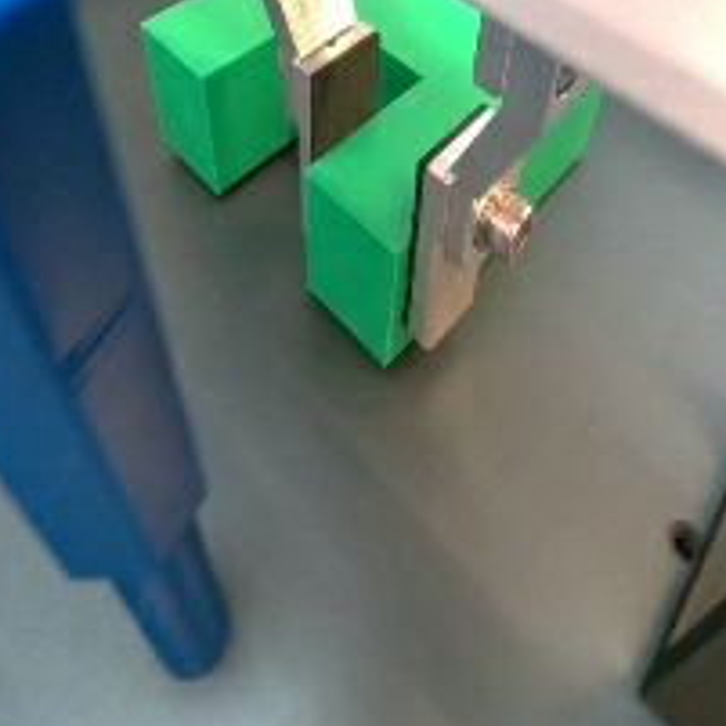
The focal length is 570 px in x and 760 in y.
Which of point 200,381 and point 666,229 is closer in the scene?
point 200,381

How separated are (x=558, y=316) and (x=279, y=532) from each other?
8.9 centimetres

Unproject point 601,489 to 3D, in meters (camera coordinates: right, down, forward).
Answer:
(0.056, 0.022, 0.134)

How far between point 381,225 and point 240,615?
2.97 inches

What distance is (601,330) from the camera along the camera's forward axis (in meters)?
0.158

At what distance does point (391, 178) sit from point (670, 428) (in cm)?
8.5

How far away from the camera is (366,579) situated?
121 millimetres

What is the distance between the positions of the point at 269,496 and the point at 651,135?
166 mm

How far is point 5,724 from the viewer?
10.4 centimetres

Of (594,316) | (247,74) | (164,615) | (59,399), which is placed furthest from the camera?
(247,74)

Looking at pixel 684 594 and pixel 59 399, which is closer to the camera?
pixel 59 399

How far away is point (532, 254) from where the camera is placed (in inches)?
6.73

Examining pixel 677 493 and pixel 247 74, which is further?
pixel 247 74

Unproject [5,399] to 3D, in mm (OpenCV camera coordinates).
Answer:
(-31, 2, 48)

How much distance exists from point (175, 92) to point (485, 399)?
124 mm

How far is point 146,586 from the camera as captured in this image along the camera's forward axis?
79 millimetres

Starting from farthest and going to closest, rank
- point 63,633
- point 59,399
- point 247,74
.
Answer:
point 247,74 → point 63,633 → point 59,399

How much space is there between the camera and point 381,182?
0.488 ft

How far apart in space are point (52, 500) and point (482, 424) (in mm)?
103

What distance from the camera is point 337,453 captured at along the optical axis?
0.445ft

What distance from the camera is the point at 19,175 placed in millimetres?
39

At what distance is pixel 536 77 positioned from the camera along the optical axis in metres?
0.099

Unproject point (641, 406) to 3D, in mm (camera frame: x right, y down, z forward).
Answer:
(71, 8, 146)
